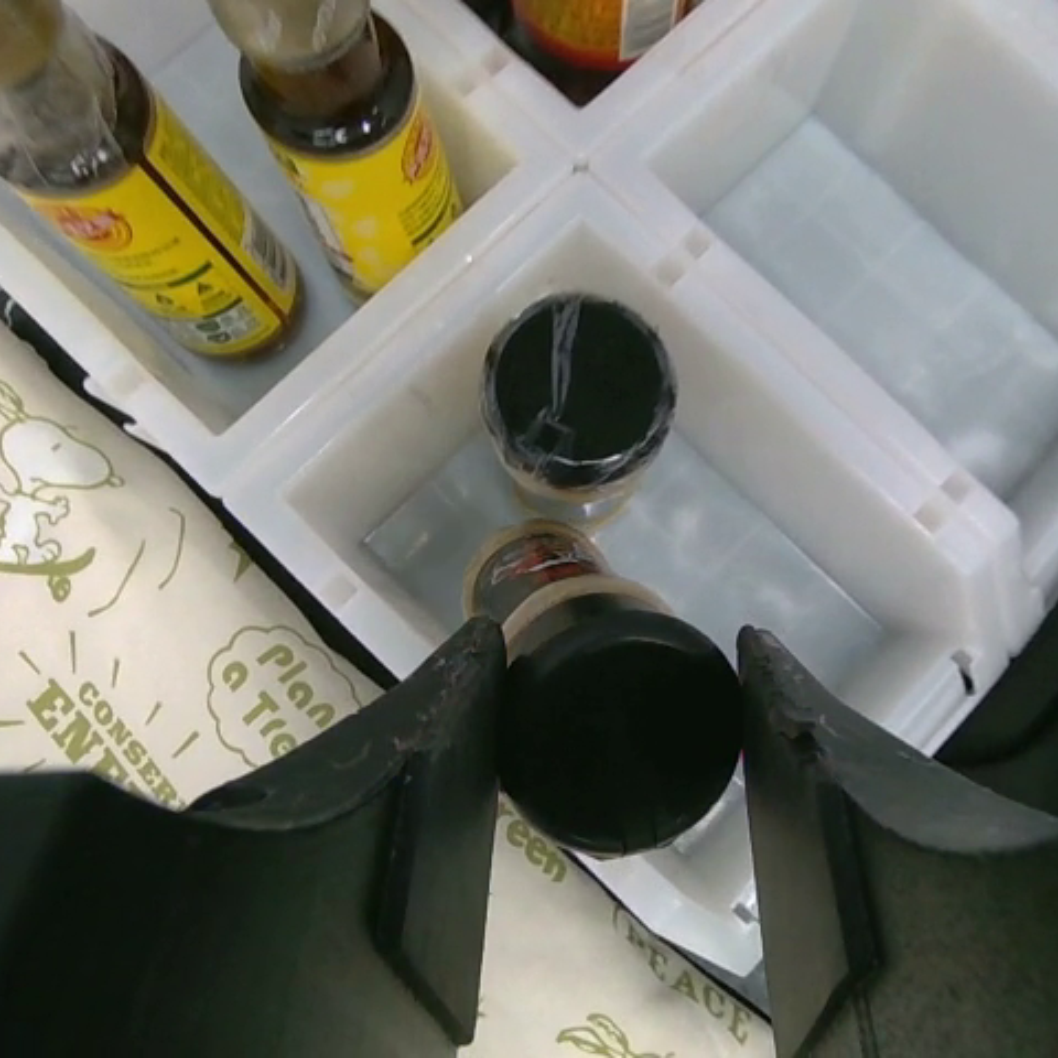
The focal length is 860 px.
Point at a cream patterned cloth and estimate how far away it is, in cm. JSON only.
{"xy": [113, 640], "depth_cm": 22.8}
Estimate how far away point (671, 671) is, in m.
0.130
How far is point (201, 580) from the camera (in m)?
0.232
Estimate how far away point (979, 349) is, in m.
0.301
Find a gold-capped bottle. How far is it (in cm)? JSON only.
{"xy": [327, 67], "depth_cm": 16.3}
